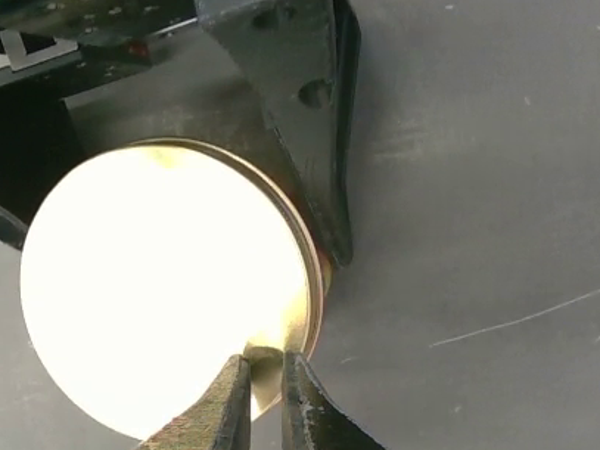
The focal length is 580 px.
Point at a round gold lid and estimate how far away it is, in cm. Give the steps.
Pixel: (170, 263)
Endpoints: (23, 314), (317, 256)
Size in pixels = √((317 - 23)² + (314 - 256)²) = 300 px
Physical size ≈ 8.4 cm
Distance = focal length · physical size / size in pixels = 580 · 8.4 / 300 = 16.2 cm
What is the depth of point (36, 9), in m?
0.11
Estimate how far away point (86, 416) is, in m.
0.24
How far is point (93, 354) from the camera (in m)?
0.16
